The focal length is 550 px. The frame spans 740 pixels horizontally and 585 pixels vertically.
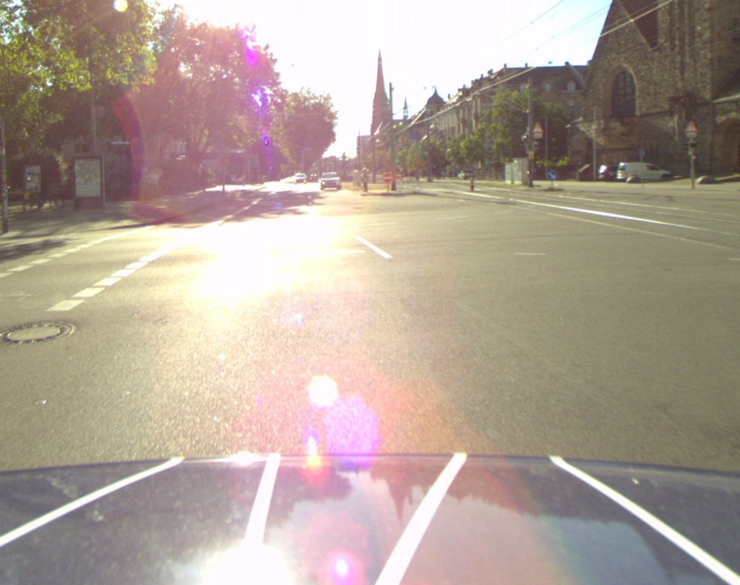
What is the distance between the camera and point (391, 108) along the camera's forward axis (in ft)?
121

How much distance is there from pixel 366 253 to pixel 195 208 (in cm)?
1659

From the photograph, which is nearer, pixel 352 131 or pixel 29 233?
pixel 29 233

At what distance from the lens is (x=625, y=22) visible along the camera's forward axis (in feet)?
202

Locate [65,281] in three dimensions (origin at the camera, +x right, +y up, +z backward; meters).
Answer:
(-4.74, 0.12, -7.97)

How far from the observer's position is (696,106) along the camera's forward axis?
53460mm

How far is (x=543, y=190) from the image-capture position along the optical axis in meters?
34.2

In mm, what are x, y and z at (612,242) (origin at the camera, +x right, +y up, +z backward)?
(4938, 1167, -12652)

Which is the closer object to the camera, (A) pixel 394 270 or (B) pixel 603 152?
(A) pixel 394 270

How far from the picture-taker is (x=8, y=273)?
851 cm

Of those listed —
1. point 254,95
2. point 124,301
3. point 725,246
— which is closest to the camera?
point 124,301

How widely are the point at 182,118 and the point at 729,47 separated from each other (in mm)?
49061

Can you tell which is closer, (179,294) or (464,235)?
(179,294)

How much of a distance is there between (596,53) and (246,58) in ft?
142

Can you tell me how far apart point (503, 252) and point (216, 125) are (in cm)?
4638

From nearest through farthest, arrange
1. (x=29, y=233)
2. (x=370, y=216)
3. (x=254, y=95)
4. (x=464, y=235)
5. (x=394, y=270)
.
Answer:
(x=394, y=270), (x=464, y=235), (x=29, y=233), (x=370, y=216), (x=254, y=95)

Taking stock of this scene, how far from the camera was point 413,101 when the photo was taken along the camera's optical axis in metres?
36.5

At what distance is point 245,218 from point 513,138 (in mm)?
63603

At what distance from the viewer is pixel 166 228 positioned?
1657 centimetres

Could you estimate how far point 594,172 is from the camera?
2445 inches

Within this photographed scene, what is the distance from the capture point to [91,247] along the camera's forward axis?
38.2ft

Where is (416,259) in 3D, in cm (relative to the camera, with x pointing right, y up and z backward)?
(73, 63, -1030)

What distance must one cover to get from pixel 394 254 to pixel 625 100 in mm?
64071
